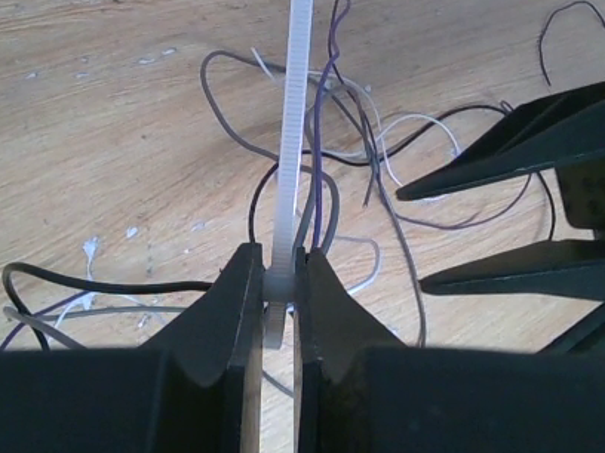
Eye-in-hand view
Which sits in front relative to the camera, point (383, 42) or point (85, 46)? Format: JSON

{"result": "point (85, 46)"}

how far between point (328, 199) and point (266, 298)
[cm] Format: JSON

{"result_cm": 25.8}

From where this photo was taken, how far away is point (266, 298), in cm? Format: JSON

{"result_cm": 13.3}

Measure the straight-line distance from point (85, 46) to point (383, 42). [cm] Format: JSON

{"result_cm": 20.6}

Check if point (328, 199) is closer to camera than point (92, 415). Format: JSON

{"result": false}

